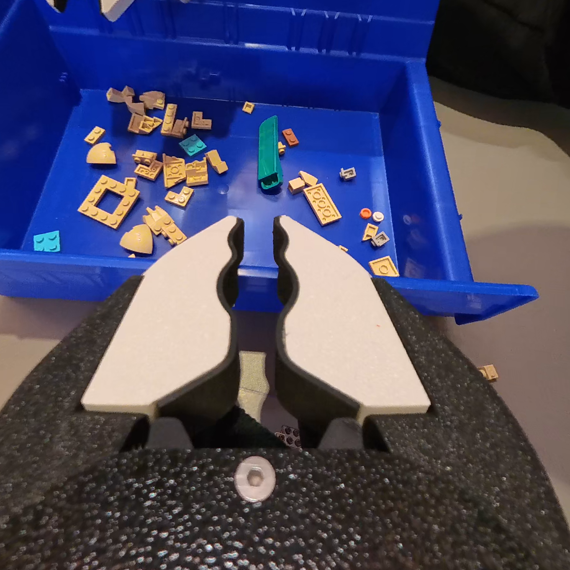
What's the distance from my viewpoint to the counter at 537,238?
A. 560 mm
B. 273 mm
B
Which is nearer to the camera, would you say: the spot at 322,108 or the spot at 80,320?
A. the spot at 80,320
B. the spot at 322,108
A
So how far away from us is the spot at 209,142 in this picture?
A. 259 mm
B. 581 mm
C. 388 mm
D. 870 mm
A
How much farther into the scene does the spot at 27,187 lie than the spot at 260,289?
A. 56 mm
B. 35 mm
A
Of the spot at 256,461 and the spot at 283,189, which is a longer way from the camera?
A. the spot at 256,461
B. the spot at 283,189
B
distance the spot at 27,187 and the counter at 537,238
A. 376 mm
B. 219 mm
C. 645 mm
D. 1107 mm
A
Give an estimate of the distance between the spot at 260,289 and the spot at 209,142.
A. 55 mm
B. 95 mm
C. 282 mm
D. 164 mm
D
